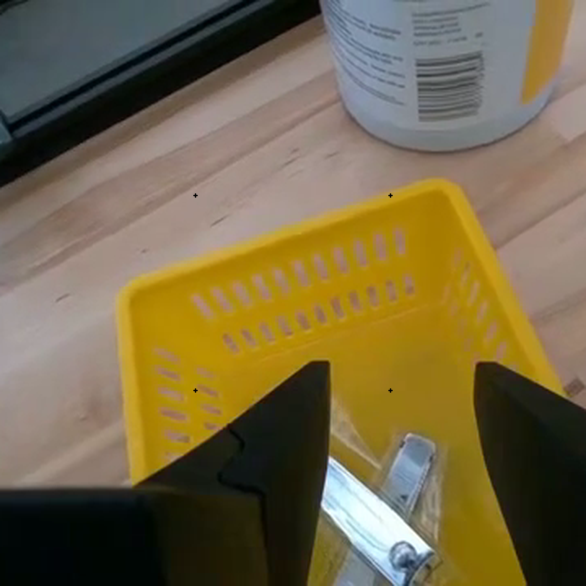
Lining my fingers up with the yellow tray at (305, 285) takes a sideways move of 1.1 inches left.
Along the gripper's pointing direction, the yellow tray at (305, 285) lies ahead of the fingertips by 3.0 inches.
